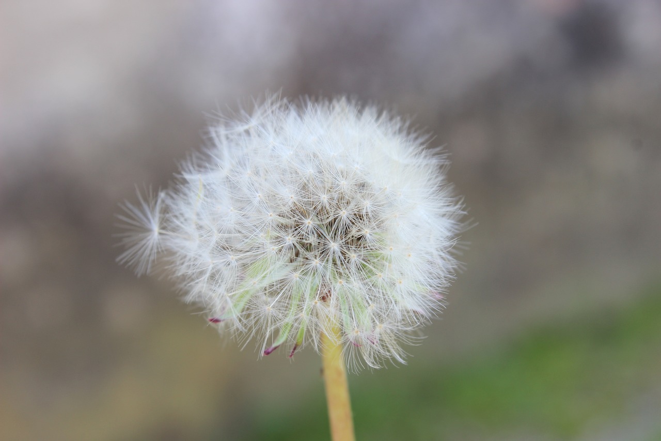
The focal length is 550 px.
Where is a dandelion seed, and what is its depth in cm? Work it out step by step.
Location: (306, 228)
Opposite edges: (121, 218), (454, 239)
Apparent span = sqrt((454 - 121)**2 + (239 - 218)**2) = 334 px
Real span ~ 4.7 cm
Distance from the camera = focal length * real span / apparent span = 550 * 4.7 / 334 = 7.7 cm
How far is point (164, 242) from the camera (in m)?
0.086
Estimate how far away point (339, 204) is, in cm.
7.6
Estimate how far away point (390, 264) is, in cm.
7.6
